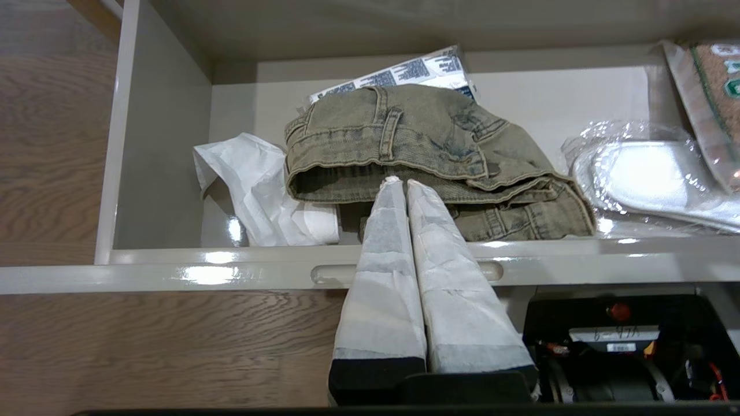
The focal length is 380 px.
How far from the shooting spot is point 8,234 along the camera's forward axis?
92.2cm

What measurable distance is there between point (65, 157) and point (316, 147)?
3.153 ft

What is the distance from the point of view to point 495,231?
1.018 feet

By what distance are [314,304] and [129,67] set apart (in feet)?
1.99

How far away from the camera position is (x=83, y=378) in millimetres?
835

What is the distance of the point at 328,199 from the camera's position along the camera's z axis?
14.77 inches

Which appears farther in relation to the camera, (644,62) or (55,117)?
(55,117)

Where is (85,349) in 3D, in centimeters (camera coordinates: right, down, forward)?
(-65.5, 31.1, 84.9)

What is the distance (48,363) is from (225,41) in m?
0.87

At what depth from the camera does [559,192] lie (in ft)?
1.01

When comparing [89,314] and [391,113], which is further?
[89,314]

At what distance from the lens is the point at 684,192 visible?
1.361 feet

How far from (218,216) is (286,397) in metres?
0.50

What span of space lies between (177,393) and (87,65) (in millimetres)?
896

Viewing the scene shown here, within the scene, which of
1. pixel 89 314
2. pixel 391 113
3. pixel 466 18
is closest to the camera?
pixel 391 113

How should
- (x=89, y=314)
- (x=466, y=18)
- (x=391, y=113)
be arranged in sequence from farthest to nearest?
(x=89, y=314) → (x=466, y=18) → (x=391, y=113)

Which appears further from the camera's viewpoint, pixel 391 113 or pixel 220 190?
pixel 220 190

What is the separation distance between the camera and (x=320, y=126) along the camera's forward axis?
14.12 inches

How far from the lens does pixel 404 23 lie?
0.44 m

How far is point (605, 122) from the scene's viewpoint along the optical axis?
1.572 ft

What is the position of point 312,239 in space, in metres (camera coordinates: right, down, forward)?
(-0.065, 0.029, 0.407)

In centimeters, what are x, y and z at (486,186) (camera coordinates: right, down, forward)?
(9.2, -2.1, 30.6)

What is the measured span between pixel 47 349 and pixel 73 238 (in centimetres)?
25.7
